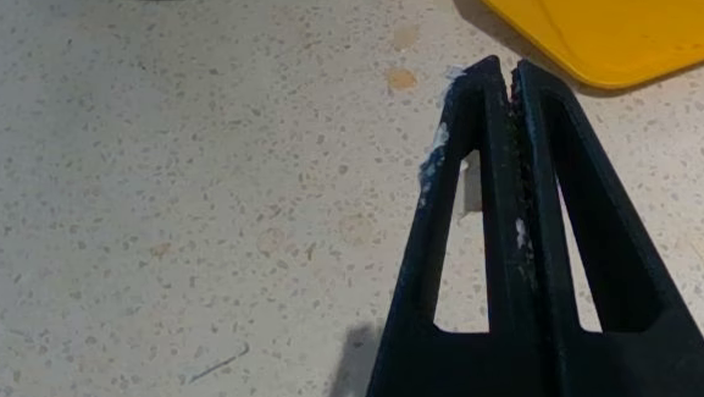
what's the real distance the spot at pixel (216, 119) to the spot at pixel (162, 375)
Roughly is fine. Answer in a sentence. The Euclidean distance from the spot at pixel (216, 119) to the spot at pixel (162, 375) measures 12 centimeters.
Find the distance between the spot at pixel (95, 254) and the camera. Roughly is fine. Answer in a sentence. The camera is separated from the spot at pixel (95, 254) by 36 centimeters.
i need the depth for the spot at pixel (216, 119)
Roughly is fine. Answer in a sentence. The range from the camera to the spot at pixel (216, 119) is 38 centimeters.
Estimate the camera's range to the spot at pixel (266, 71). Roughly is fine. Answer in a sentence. The spot at pixel (266, 71) is at a depth of 39 centimeters.
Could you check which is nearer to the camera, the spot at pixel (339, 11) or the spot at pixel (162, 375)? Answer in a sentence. Between the spot at pixel (339, 11) and the spot at pixel (162, 375), the one closer to the camera is the spot at pixel (162, 375).
